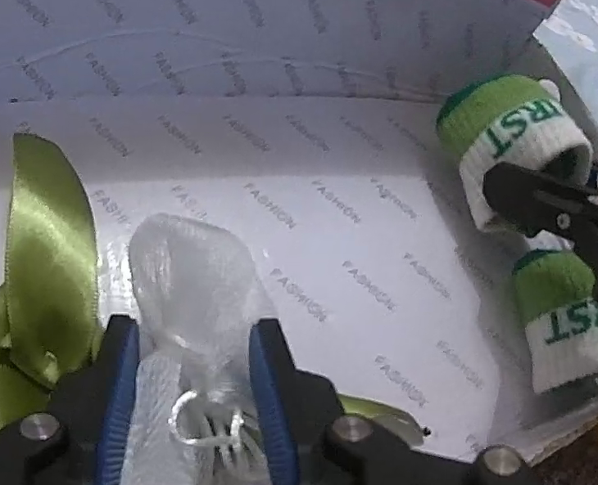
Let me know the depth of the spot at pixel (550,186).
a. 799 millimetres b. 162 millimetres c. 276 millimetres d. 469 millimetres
b. 162 millimetres

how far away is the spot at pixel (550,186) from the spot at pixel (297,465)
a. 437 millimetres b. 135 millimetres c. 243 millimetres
b. 135 millimetres

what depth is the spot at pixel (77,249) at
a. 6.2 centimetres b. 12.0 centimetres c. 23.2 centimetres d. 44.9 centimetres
b. 12.0 centimetres

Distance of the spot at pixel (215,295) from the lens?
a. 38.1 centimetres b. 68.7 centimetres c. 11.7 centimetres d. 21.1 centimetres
c. 11.7 centimetres

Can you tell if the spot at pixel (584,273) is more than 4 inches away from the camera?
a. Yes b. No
a. Yes

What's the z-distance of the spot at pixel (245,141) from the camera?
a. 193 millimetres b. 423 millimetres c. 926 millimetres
a. 193 millimetres

